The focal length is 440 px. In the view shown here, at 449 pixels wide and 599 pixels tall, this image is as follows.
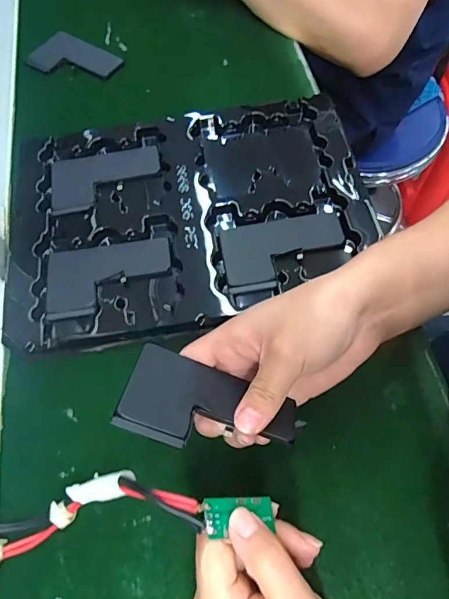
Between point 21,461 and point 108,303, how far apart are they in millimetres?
121

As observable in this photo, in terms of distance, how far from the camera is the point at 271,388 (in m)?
0.232

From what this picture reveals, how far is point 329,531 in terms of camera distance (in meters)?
0.260

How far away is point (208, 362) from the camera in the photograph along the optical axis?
0.262m

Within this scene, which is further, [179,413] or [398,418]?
[398,418]

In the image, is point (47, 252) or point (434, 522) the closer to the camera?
point (434, 522)

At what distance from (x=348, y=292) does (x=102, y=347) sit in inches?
7.01

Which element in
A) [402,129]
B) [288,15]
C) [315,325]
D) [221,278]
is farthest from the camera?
[402,129]

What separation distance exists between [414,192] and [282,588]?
1.110 metres

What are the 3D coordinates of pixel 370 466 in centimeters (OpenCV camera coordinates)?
(9.2, 10.6, 27.6)

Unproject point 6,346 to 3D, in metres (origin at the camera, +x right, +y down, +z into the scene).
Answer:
(-0.161, 0.034, 0.322)

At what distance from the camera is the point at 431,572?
0.247 metres

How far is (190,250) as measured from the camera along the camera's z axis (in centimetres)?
34.3

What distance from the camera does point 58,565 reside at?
0.260m

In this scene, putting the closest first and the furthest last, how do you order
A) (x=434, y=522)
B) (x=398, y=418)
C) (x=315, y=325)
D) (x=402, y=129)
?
(x=315, y=325) → (x=434, y=522) → (x=398, y=418) → (x=402, y=129)

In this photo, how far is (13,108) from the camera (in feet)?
1.441

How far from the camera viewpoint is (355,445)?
283 mm

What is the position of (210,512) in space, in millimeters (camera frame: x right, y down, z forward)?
(-7, 102, 210)

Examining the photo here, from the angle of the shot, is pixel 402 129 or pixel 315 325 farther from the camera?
pixel 402 129

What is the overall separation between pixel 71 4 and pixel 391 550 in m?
0.630

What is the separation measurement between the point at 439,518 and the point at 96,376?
235mm

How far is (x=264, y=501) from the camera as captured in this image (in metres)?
0.223

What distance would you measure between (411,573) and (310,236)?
23.2cm
